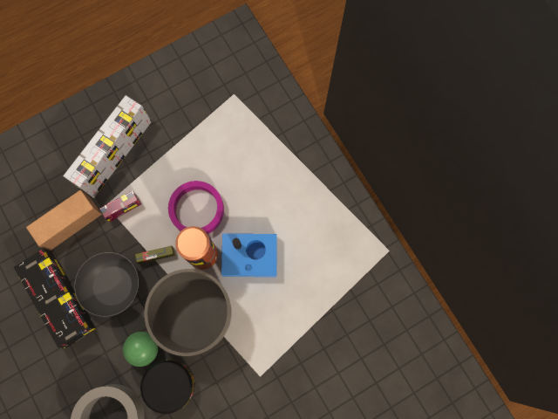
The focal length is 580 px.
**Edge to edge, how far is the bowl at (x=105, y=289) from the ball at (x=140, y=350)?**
4 centimeters.

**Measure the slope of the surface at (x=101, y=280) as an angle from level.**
0 degrees.

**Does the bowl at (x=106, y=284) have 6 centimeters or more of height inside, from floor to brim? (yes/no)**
No.

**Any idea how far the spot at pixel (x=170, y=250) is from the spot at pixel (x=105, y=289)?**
13 centimeters.

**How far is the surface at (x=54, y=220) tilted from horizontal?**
0 degrees.

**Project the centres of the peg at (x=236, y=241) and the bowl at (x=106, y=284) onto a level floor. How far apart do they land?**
23 centimeters.

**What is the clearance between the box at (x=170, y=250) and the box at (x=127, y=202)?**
8 centimeters.

